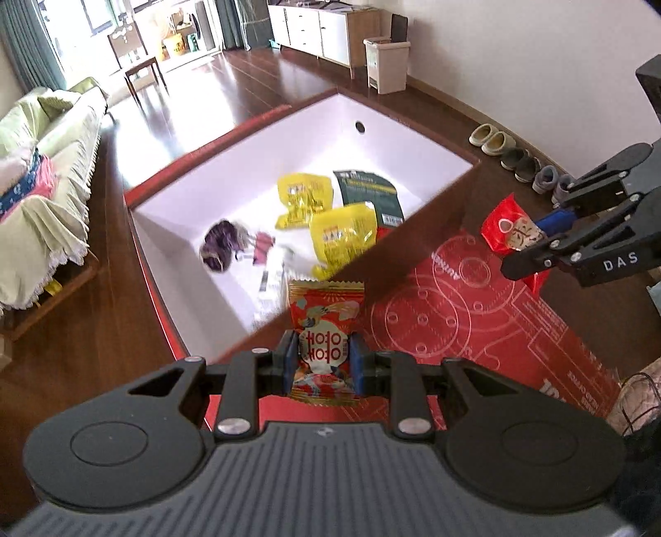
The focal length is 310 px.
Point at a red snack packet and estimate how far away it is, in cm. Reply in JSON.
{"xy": [324, 308], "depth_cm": 15.2}
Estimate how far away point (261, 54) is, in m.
2.794
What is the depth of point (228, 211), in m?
0.435
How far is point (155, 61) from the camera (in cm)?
237.3
